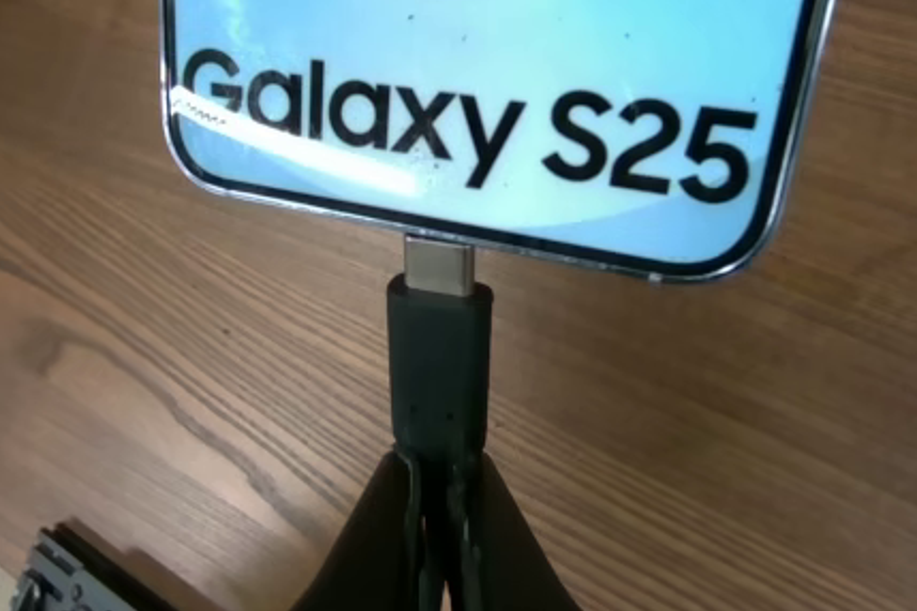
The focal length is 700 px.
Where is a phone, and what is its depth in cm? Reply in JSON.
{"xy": [494, 30], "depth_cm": 6.9}
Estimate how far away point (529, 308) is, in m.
0.411
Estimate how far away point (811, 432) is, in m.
0.353
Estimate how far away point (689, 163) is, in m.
0.065
